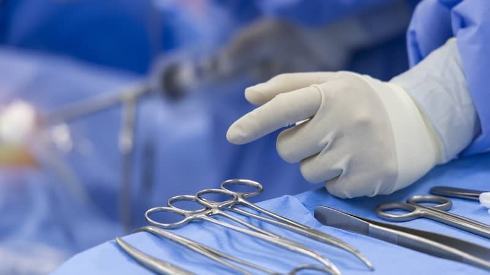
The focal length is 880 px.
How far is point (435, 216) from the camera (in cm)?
72.7
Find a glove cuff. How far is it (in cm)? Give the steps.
Position in the image: (407, 133)
Edges: (390, 83), (422, 175)
Span in pixels = sqrt((422 - 390)^2 + (175 - 83)^2) = 97 px
Actual span: about 8.7 cm
Depth = focal length * actual span / span in pixels = 880 * 8.7 / 97 = 78.9 cm
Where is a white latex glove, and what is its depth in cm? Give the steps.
Position in the image: (342, 130)
Edges: (247, 99), (440, 157)
Span in pixels = sqrt((440 - 247)^2 + (157 - 99)^2) = 202 px
Actual span: about 17.3 cm
Depth = focal length * actual span / span in pixels = 880 * 17.3 / 202 = 75.4 cm
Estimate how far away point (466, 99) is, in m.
0.84
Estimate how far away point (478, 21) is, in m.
0.82
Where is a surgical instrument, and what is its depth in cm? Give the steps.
Position in the image: (277, 219)
Edges: (171, 198), (373, 268)
Span in pixels = sqrt((373 - 171)^2 + (268 - 198)^2) = 214 px
Actual span: about 17.2 cm
Depth = focal length * actual span / span in pixels = 880 * 17.2 / 214 = 70.7 cm
